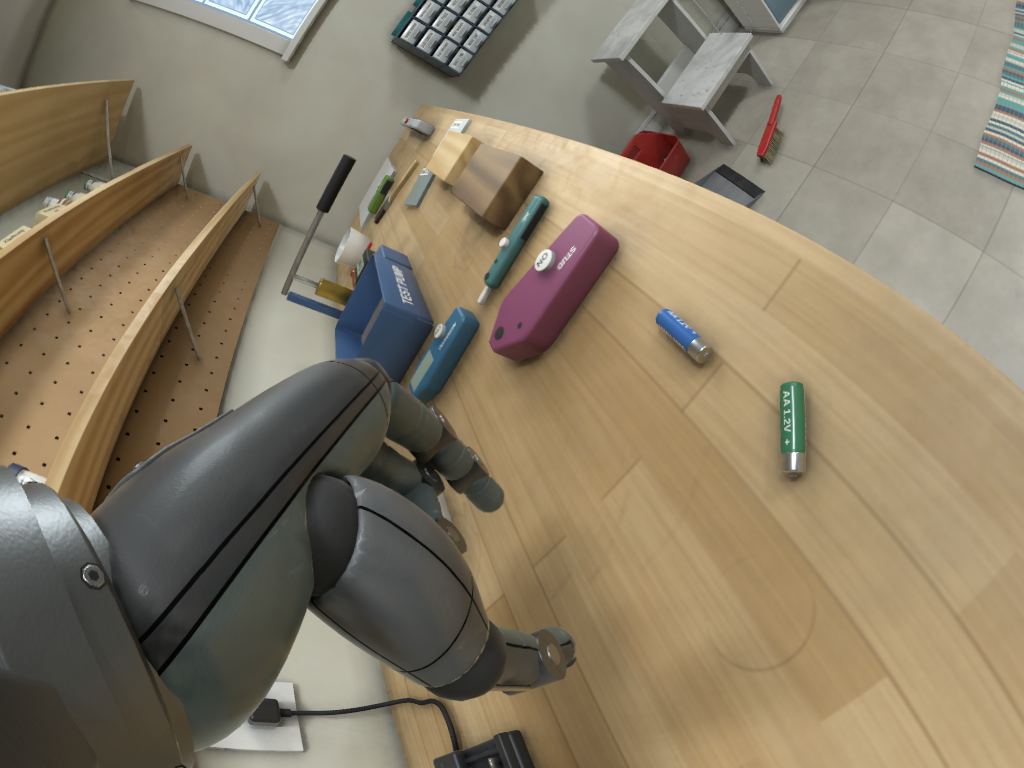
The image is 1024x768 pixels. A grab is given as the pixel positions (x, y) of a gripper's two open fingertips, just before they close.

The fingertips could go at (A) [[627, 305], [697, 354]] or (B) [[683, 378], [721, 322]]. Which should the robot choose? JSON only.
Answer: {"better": "B", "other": "finger_hits_object"}

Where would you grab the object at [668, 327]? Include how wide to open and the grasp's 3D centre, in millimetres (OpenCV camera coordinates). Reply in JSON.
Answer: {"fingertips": [[671, 358], [703, 316]], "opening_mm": 36, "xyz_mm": [117, -31, 284]}

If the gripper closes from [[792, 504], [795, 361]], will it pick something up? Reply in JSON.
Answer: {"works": true}

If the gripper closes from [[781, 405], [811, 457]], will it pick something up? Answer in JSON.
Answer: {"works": false, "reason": "too_narrow"}

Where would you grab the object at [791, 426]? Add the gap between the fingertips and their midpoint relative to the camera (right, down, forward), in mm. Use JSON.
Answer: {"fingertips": [[767, 433], [826, 427]], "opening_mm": 35, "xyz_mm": [154, 25, 208]}

